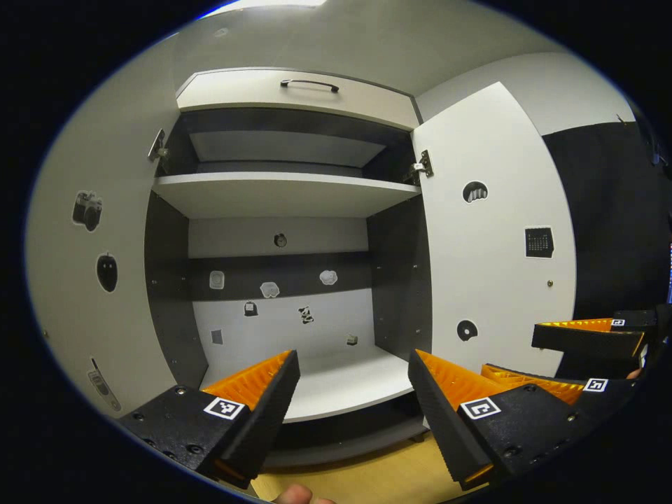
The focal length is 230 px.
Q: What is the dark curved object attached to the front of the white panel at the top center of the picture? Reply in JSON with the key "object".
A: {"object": "handle"}
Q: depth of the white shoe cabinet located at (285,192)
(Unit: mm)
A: ~371 mm.
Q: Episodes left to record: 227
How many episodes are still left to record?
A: 227 episodes
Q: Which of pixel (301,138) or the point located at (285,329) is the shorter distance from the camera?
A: Pixel (301,138).
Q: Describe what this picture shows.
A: A wide, round-edged view shows an open white and dark grey cabinet with small stickers on its doors and back, with black and orange gripper fingers in the foreground.
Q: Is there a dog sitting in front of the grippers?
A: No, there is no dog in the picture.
